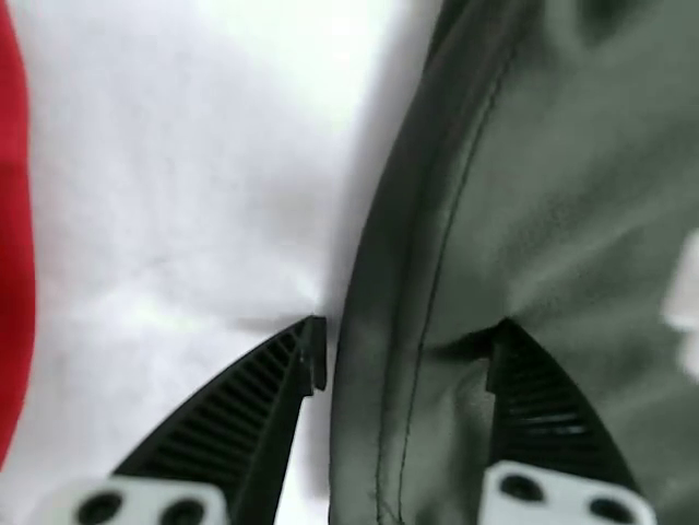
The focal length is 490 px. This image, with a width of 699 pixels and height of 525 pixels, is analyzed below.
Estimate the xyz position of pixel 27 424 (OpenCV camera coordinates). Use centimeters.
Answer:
(-8.8, 4.4, 13.5)

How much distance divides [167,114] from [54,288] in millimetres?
52

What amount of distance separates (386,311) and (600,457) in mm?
56

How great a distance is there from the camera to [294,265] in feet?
0.392

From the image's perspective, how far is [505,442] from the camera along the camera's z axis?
0.285 feet

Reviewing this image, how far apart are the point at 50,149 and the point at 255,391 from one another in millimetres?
67

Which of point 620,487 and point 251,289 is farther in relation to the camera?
point 251,289

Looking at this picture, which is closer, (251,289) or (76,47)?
(76,47)

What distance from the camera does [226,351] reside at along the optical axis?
128 mm

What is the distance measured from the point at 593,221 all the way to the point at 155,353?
11.8cm

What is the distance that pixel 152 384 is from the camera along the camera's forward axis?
0.132 m

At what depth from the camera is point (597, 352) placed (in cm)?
14.2

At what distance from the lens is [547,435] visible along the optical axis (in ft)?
0.286

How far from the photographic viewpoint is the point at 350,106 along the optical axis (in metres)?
0.107

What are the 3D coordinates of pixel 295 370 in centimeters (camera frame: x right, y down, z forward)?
(-1.2, 2.4, 11.3)

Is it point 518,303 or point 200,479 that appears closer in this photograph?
point 200,479

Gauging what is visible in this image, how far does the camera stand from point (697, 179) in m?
0.125
